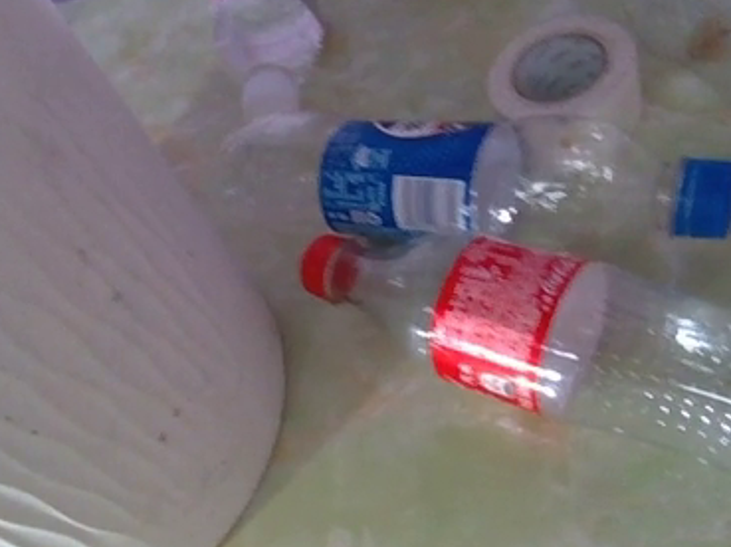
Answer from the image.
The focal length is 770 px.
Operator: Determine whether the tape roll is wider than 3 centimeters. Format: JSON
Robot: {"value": true}
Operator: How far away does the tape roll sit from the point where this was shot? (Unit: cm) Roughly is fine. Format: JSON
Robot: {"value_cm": 35}
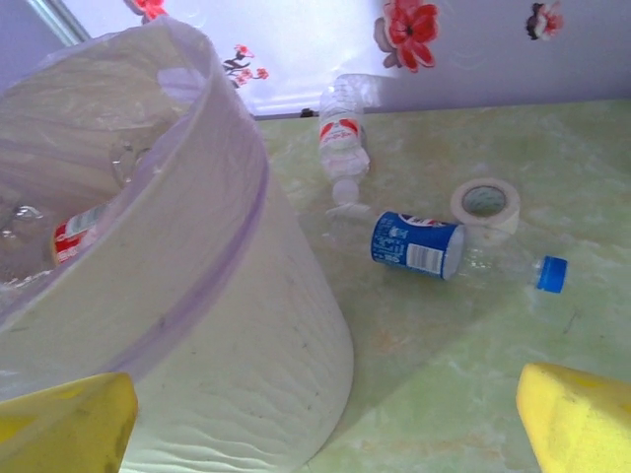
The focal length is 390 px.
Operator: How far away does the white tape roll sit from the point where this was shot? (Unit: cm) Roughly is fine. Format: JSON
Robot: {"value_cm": 39}
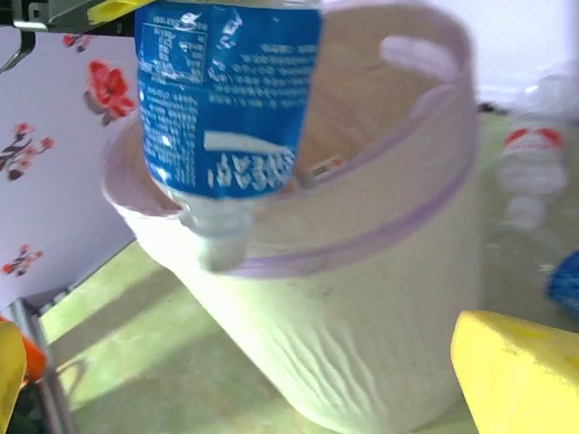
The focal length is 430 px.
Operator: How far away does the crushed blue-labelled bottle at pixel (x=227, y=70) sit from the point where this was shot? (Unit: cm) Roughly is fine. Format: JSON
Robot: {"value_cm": 14}
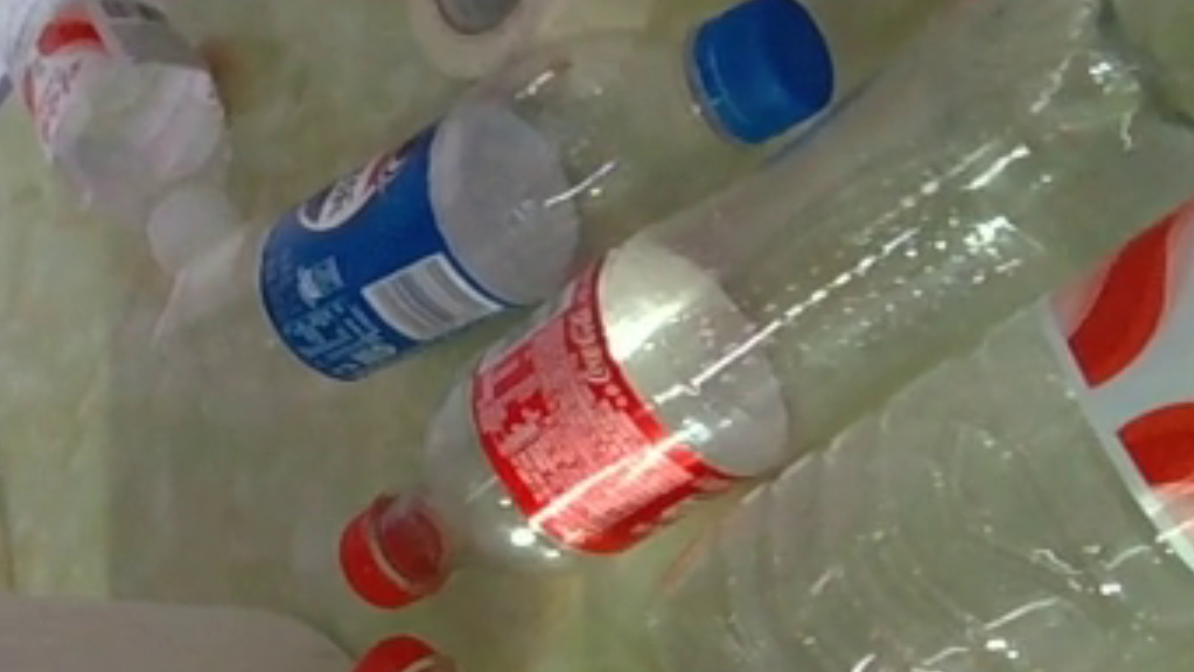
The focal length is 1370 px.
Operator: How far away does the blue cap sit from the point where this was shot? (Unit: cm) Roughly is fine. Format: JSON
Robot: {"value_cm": 30}
